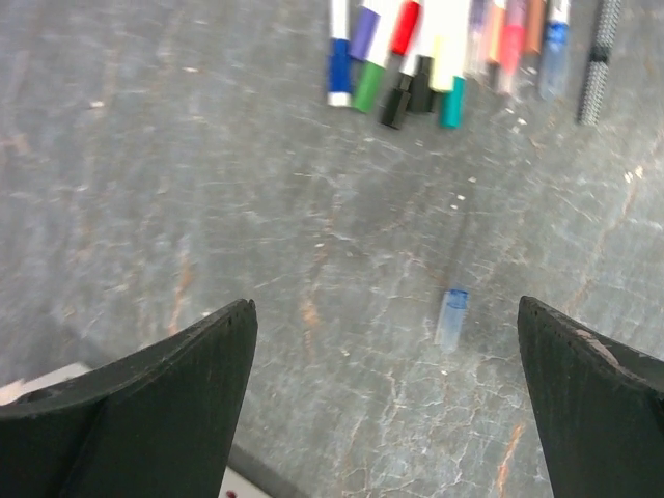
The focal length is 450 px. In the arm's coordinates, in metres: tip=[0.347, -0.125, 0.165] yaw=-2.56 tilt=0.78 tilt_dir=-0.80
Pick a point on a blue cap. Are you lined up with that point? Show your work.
Blue cap: pixel (452, 103)
Going straight down, the gripper lands at: (429, 249)
Gap right in the picture: about 0.015 m
Gap up in the picture: about 0.093 m
Picture right, in the arm's axes = (cos(yaw), sin(yaw)) = (cos(-2.56), sin(-2.56)) = (-0.836, -0.549)
Picture up, in the arm's axes = (-sin(yaw), cos(yaw)) = (0.549, -0.836)
Move = gap right * picture right + gap up * picture up = 0.015 * (-0.836, -0.549) + 0.093 * (0.549, -0.836) = (0.039, -0.086) m
Goal = tip + move = (0.347, -0.125) + (0.039, -0.086) = (0.386, -0.211) m
Distance to move = sqrt(0.039^2 + (-0.086)^2) = 0.094 m
Lined up (within 0.02 m)? 0.094 >= 0.02, so no
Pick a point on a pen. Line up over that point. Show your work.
Pen: pixel (339, 59)
Going straight down, the gripper lands at: (429, 249)
Gap right in the picture: about -0.057 m
Gap up in the picture: about 0.123 m
Picture right, in the arm's axes = (cos(yaw), sin(yaw)) = (cos(-2.56), sin(-2.56)) = (-0.836, -0.549)
Picture up, in the arm's axes = (-sin(yaw), cos(yaw)) = (0.549, -0.836)
Move = gap right * picture right + gap up * picture up = -0.057 * (-0.836, -0.549) + 0.123 * (0.549, -0.836) = (0.115, -0.072) m
Goal = tip + move = (0.347, -0.125) + (0.115, -0.072) = (0.462, -0.197) m
Distance to move = sqrt(0.115^2 + (-0.072)^2) = 0.136 m
Already lined up (within 0.02 m)? 0.136 >= 0.02, so no
